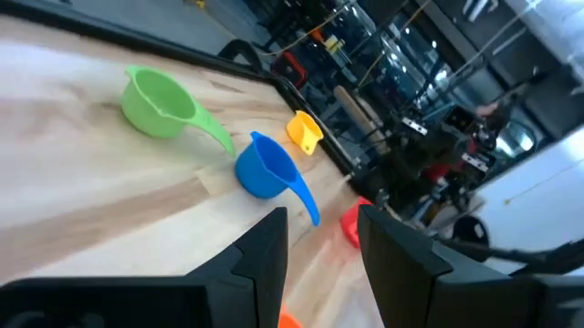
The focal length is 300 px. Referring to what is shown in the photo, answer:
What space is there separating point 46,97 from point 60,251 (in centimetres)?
13.7

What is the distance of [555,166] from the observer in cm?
273.3

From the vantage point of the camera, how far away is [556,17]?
106.25 inches

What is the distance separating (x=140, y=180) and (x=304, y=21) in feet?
12.069

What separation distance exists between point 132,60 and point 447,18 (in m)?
3.565

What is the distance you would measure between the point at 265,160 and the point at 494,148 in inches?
16.69

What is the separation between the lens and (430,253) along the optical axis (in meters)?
0.068

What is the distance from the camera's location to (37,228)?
0.179m

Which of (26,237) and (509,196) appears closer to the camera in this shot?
(26,237)

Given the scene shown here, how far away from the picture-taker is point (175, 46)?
46.1cm

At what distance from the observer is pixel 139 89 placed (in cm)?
26.8

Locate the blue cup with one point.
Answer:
(266, 169)

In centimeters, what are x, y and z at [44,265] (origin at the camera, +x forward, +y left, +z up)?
(17.0, 14.6, -5.7)

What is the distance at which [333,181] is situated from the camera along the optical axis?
0.651m

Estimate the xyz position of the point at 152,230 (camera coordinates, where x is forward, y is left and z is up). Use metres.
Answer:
(0.238, 0.115, -0.051)

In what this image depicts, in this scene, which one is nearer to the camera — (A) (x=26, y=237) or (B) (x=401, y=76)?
(A) (x=26, y=237)

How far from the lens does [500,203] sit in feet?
9.554

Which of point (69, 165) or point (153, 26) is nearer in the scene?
point (69, 165)
